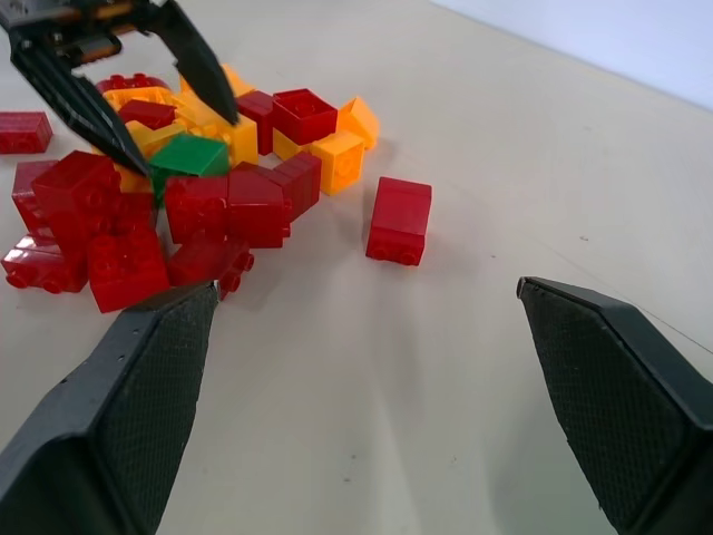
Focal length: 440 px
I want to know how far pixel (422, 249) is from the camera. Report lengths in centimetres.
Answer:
23.1 centimetres
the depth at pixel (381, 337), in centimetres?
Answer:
20.8 centimetres
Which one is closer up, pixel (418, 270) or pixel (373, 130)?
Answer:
pixel (418, 270)
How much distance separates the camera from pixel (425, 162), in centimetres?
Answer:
31.8 centimetres
